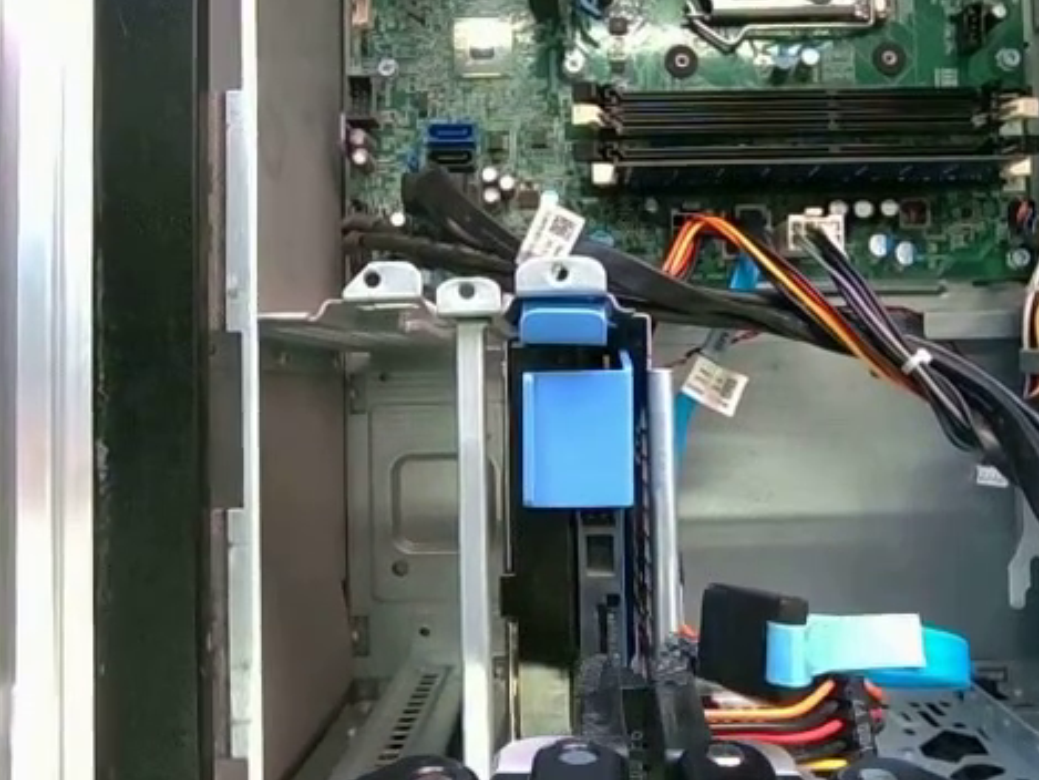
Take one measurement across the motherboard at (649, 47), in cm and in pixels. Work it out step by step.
Physical size ≈ 24.4 cm
Opposite edges: (348, 47), (1024, 47)
Size in the image = 1024 − 348 = 676 px
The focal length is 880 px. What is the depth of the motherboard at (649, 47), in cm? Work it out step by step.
Distance = focal length × physical size ÷ size in the image = 880 × 24.4 ÷ 676 = 31.8 cm
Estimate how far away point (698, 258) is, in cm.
31.2
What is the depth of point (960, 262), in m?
0.312
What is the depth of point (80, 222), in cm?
32.9
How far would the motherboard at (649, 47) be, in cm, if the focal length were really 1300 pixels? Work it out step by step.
Distance = focal length × physical size ÷ size in the image = 1300 × 24.4 ÷ 676 = 46.9 cm
